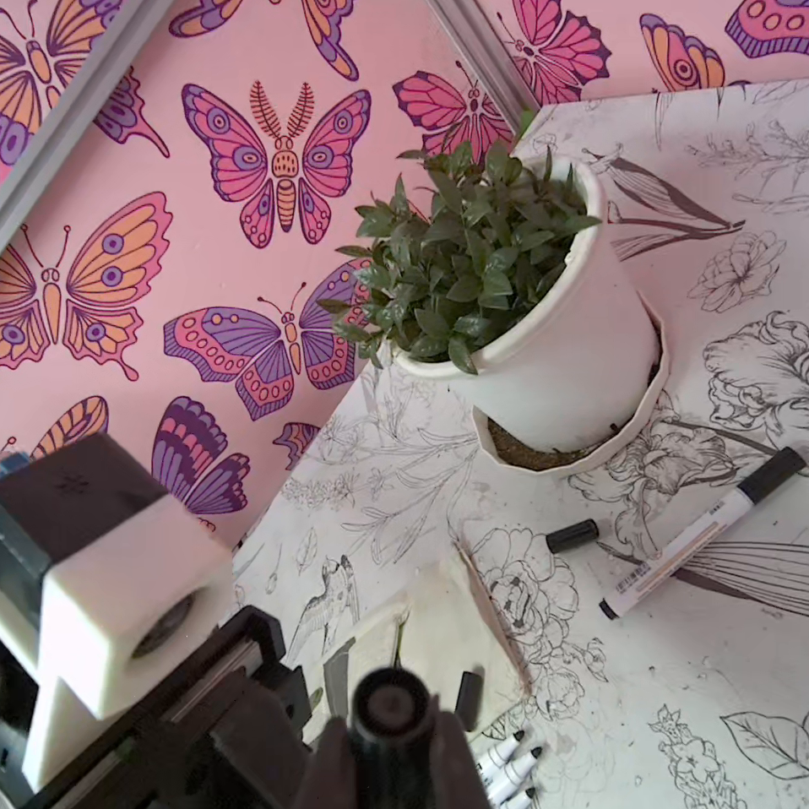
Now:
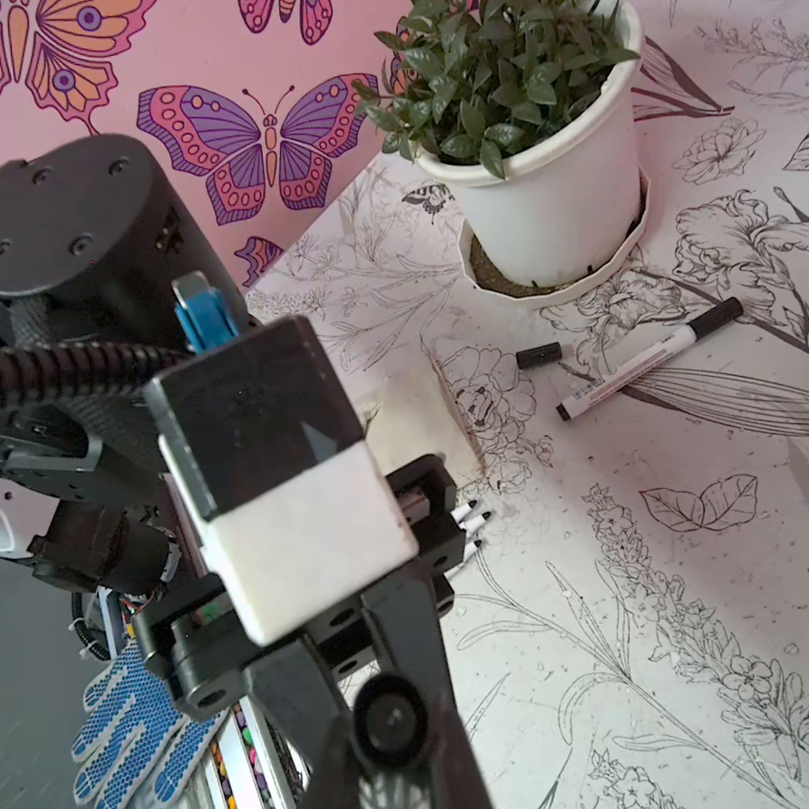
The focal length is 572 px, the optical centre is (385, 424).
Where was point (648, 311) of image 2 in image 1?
[690, 469]
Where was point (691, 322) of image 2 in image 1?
[742, 482]
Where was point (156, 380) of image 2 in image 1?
moved
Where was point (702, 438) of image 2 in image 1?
[788, 638]
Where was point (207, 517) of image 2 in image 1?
moved
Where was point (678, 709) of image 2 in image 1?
out of view
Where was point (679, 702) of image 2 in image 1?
out of view
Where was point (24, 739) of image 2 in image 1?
out of view
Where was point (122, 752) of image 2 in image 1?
out of view
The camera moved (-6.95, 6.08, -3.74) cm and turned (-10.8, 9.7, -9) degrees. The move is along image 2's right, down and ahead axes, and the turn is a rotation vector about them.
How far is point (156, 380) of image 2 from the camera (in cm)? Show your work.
In image 1: it moved, so can't triangulate
Depth ≈ 9.3 cm
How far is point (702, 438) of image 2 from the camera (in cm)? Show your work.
In image 1: (788, 638)
Lens distortion: small, but non-square pixels can throw off triangulation
Depth ≈ 37.5 cm
